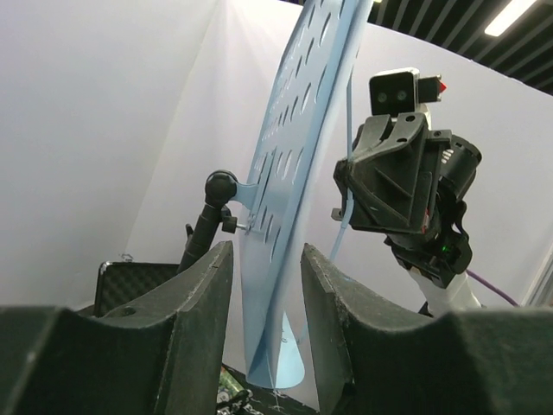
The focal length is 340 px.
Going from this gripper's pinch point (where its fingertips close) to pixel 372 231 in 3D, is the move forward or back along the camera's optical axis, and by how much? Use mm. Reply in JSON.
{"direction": "forward", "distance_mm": 126}

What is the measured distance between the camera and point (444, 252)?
36.2 centimetres

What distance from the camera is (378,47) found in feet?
2.63

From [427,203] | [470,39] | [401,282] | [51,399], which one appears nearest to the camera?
[51,399]

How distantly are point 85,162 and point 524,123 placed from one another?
98.9cm

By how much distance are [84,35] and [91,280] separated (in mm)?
618

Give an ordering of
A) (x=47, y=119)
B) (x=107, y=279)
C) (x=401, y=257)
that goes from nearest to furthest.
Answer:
(x=401, y=257)
(x=47, y=119)
(x=107, y=279)

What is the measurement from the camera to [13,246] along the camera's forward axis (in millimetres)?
652

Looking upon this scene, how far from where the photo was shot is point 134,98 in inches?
31.30

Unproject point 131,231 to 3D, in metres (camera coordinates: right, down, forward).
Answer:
(-0.414, 0.063, 1.010)

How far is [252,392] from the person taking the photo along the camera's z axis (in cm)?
85.5

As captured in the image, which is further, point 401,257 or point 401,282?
point 401,282

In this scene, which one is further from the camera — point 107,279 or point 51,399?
point 107,279

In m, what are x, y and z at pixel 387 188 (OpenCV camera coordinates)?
(0.087, -0.016, 0.250)

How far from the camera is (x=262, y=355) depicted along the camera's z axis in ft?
0.50

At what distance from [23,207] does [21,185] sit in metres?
0.05

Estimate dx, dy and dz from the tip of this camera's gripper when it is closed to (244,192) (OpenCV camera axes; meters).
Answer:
(-0.023, -0.035, 0.180)

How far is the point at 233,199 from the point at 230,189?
14 mm

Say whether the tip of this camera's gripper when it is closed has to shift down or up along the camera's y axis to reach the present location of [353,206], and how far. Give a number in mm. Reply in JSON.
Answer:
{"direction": "up", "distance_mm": 21}

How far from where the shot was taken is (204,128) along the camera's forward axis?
3.083 feet

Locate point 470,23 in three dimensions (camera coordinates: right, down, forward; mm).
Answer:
(1458, -1356, 2432)

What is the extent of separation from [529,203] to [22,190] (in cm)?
107.1

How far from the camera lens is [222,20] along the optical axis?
91.3cm

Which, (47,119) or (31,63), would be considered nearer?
(31,63)

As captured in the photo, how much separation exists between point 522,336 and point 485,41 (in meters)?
3.27

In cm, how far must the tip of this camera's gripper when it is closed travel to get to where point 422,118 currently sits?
19.8

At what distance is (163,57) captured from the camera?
830 mm
